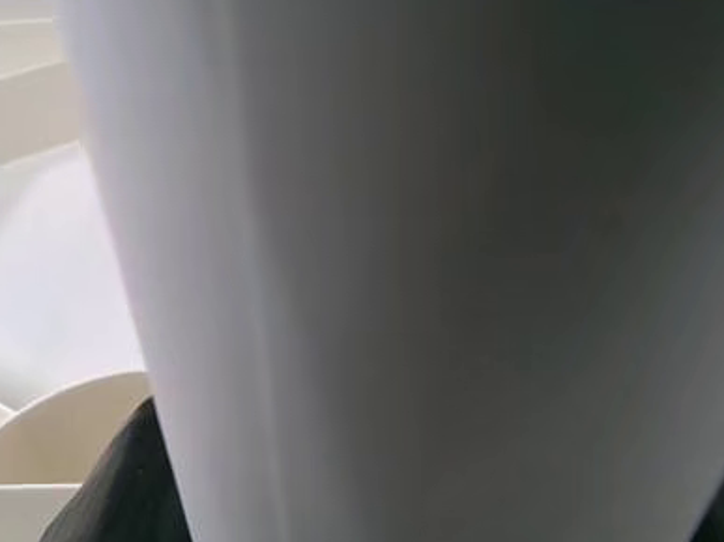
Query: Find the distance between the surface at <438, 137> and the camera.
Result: 44 mm
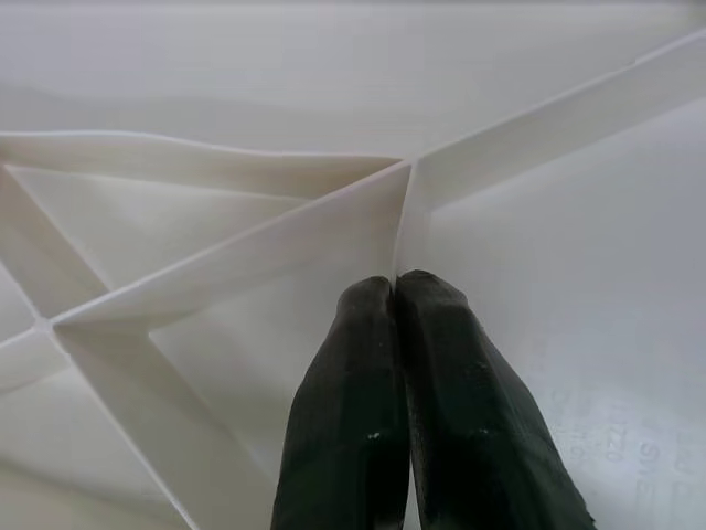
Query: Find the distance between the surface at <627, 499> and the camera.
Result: 94 mm
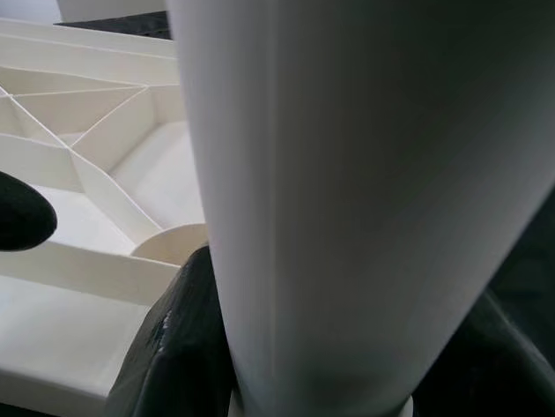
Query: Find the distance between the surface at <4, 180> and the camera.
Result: 111 mm
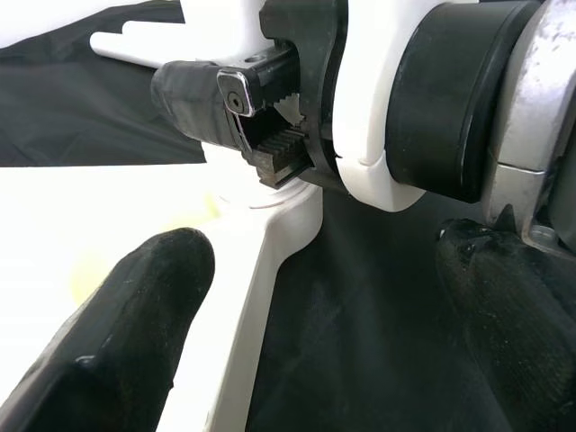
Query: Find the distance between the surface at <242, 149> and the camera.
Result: 117 mm
